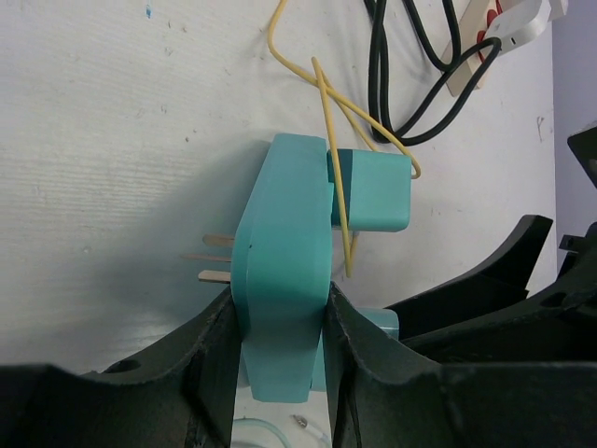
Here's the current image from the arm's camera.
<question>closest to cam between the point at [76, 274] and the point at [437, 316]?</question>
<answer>point at [76, 274]</answer>
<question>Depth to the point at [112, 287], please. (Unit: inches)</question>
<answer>6.5</answer>
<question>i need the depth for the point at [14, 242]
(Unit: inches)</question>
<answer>5.6</answer>
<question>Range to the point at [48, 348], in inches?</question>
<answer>5.8</answer>
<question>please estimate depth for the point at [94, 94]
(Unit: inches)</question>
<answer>6.4</answer>
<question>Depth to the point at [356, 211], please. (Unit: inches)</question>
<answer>7.3</answer>
